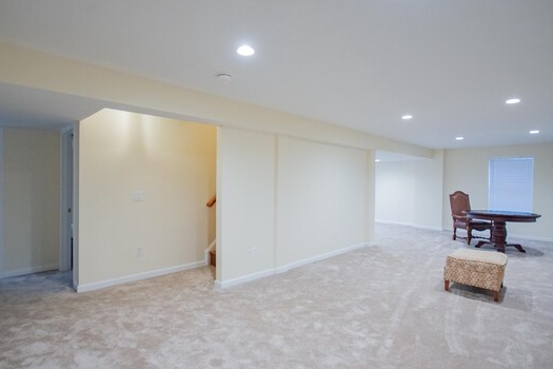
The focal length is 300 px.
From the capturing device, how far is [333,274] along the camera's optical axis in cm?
438

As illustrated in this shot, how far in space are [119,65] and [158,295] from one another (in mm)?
2459

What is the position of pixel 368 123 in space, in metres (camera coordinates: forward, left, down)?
(4.99, -1.50, -1.00)

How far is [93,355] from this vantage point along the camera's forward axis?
2.19 meters

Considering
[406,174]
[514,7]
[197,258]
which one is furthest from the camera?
[406,174]

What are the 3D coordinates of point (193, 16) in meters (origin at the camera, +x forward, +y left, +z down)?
(1.73, 0.49, -0.98)

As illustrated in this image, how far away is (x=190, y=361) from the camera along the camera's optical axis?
2.17 meters

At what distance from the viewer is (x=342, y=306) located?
3237 mm

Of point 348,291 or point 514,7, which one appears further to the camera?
point 348,291

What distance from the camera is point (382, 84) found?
299 cm

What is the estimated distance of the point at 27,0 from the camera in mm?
1540

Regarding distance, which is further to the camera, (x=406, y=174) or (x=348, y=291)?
(x=406, y=174)

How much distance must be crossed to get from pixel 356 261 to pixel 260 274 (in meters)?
1.82

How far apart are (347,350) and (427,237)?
5.92 metres

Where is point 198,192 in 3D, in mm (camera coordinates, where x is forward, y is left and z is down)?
(4632, 1228, 123)

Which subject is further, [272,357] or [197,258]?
[197,258]

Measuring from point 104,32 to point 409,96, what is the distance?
2.99 m

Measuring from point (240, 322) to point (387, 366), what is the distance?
1.29 m

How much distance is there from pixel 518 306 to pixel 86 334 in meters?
4.33

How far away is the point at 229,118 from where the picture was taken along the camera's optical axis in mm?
3511

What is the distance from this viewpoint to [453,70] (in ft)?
8.51

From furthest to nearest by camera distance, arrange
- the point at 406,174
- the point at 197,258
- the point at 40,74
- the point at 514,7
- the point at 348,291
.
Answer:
the point at 406,174
the point at 197,258
the point at 348,291
the point at 40,74
the point at 514,7

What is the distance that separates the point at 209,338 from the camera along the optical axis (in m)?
2.48
